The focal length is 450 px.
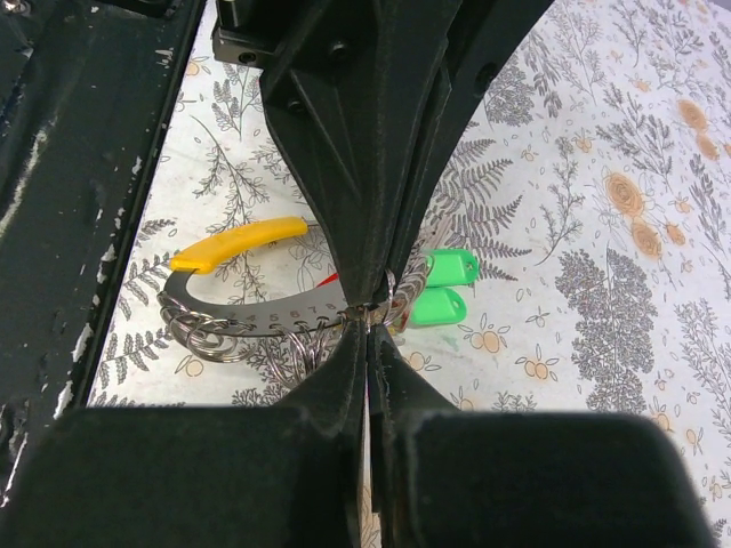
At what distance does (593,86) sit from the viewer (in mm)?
403

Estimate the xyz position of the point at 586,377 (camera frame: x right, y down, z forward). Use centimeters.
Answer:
(13.4, 6.1, 27.5)

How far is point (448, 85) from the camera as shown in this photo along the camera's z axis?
0.409ft

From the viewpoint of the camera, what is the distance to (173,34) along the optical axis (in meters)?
0.260

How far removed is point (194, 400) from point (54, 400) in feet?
0.173

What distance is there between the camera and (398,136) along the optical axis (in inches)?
4.88

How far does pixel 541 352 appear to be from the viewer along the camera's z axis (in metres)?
0.270

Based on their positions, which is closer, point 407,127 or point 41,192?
point 407,127

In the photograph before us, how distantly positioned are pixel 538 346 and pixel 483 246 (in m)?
0.070

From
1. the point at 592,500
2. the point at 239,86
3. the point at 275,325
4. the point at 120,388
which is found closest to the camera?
the point at 592,500

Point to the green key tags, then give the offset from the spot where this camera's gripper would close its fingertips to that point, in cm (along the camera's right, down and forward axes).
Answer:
(451, 268), offset (4.4, -2.4, 8.5)

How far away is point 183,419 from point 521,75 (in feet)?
1.328

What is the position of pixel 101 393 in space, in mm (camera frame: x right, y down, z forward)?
(-111, 47, 183)

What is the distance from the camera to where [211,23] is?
0.901ft

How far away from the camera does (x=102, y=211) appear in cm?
20.9

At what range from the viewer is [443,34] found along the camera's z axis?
0.366ft

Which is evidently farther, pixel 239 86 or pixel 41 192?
pixel 239 86

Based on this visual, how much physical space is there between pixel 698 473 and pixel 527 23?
0.298m
